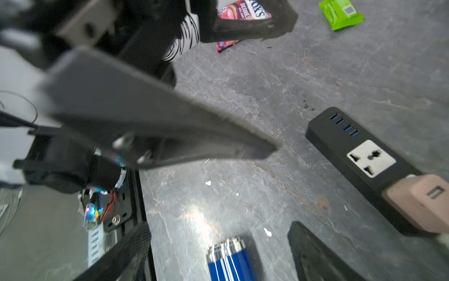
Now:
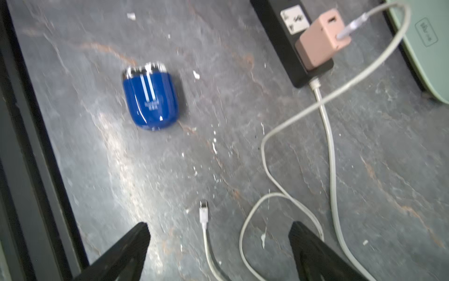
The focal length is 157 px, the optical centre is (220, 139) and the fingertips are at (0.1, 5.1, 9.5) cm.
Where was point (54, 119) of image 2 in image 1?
out of view
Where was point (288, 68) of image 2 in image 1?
[382, 211]
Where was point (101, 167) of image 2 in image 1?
out of view
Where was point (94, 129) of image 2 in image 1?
out of view
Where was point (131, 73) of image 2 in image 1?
[213, 255]
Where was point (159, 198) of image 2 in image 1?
out of view
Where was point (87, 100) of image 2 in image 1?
[184, 268]
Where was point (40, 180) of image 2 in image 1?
out of view
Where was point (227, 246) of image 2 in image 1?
out of view
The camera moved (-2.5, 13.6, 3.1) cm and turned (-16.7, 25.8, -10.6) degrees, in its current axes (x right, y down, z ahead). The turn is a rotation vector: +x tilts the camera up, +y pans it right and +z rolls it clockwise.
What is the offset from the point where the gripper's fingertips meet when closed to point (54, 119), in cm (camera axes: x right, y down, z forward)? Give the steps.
Same point in image 1: out of view, so can't triangulate
Depth ≈ 18.5 cm
Right of the camera = (x - centre x) · depth / focal length = (54 - 220) · 18.5 / 157 = -19.6 cm
Down from the camera = (y - centre y) · depth / focal length = (119 - 139) · 18.5 / 157 = -2.4 cm
From the fingertips = (right, down, depth) - fingertips = (-19.6, -2.4, 18.5) - (0.1, 5.1, 9.5) = (-19.7, -7.5, 9.0) cm
Would closing now pinch that exact spot? no
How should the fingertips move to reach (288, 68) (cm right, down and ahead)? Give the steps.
Same point in image 1: (382, 211)
Lens distortion: small, but non-square pixels can throw off triangulation
Depth ≈ 23.4 cm
Right of the camera ≈ 10.2 cm
Down from the camera ≈ -9.9 cm
From the fingertips = (right, down, depth) - fingertips = (10.2, -9.9, 23.4) - (0.1, 5.1, 9.5) = (10.1, -15.0, 13.9) cm
Would closing now pinch that exact spot? no
